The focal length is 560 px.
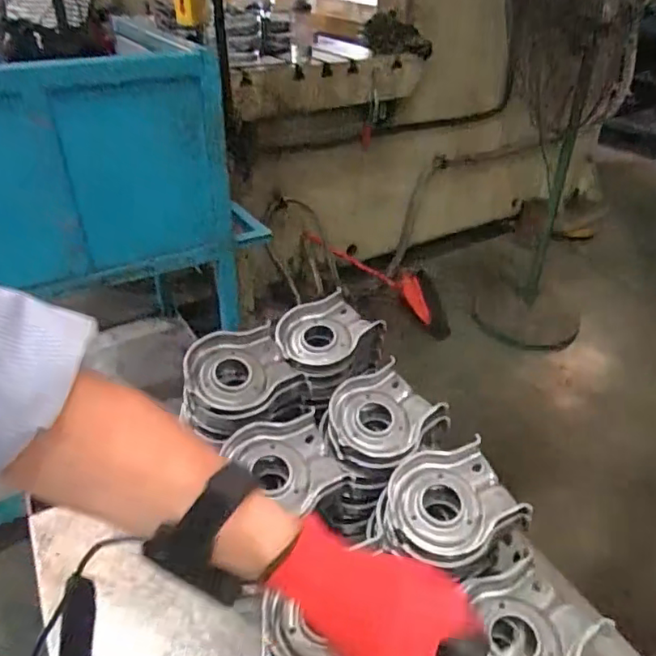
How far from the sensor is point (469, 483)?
1.868 feet

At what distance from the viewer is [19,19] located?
175.7 centimetres

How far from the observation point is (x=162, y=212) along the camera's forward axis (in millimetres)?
1183

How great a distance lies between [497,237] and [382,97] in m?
1.062

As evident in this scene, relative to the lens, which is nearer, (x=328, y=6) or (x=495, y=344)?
(x=495, y=344)

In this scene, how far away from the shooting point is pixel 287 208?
211.1 centimetres

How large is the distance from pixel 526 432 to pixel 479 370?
0.295 meters

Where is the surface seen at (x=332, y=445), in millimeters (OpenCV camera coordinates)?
(5, 127, 602)

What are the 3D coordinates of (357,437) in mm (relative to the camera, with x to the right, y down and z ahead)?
(33, 121, 616)

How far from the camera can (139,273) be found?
4.074 feet

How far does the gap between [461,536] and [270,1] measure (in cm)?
200.2

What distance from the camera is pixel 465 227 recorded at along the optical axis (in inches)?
101.66

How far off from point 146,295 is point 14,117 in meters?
1.020

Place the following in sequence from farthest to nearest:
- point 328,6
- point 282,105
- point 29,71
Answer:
1. point 328,6
2. point 282,105
3. point 29,71

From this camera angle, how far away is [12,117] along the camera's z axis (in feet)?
3.323

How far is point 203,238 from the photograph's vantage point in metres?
1.229

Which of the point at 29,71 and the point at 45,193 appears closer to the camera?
the point at 29,71

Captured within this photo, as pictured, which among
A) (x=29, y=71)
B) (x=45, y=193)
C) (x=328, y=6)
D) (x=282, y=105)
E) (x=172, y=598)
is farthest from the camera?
(x=328, y=6)

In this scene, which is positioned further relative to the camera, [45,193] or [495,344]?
[495,344]

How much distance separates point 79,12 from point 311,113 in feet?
2.375

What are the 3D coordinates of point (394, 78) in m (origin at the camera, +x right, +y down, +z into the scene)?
(0.211, -0.795, 1.788)

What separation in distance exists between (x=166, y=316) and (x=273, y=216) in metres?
0.537

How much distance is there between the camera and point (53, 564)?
61.6 cm
